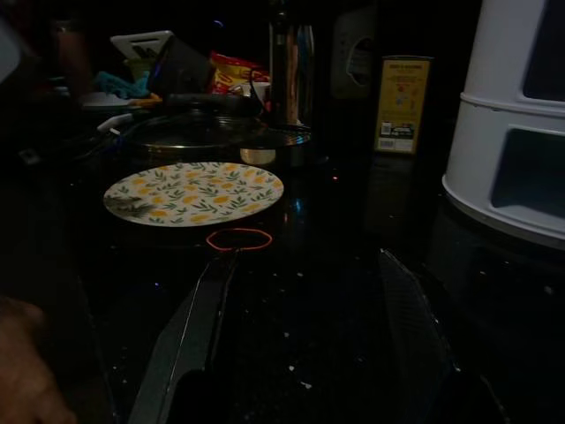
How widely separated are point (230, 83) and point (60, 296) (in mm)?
689

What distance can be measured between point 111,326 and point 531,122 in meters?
0.344

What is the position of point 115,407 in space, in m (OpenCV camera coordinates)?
(-0.078, 0.093, 0.166)

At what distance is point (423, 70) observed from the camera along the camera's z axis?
0.514m

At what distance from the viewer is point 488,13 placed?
320mm

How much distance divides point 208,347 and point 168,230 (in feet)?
0.888

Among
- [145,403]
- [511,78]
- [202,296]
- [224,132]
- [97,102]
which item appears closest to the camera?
[145,403]

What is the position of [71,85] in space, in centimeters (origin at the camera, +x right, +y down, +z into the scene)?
(-58.3, -33.7, 98.4)

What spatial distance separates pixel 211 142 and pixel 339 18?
26.0cm

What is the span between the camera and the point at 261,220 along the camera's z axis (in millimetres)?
346

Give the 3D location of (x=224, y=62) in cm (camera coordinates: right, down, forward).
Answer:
(-13.5, -34.0, 83.7)

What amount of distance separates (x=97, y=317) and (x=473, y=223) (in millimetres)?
334

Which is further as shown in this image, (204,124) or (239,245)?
(204,124)

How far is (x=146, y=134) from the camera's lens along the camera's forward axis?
2.050 ft

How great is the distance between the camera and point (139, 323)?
0.217 meters

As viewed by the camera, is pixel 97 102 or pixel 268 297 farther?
pixel 97 102

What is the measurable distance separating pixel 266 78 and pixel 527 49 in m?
0.631

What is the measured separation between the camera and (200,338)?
2.77 inches

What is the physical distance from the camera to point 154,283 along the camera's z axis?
25.4 centimetres

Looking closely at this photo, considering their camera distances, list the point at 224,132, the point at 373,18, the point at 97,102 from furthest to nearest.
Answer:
1. the point at 97,102
2. the point at 224,132
3. the point at 373,18

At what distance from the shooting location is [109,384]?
0.179 m

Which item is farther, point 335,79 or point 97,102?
point 97,102

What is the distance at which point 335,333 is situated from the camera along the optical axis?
21.0 cm
